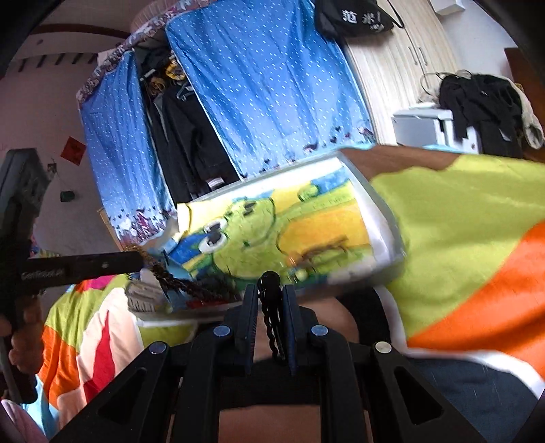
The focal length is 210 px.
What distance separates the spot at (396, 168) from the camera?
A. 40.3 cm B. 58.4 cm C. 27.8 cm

C

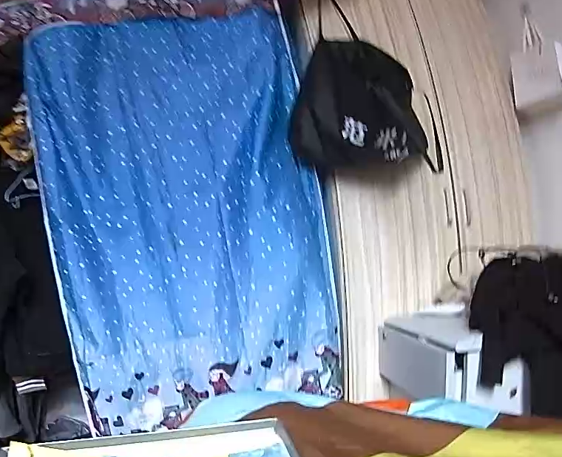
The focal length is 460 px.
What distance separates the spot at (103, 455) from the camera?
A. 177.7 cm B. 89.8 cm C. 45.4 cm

C

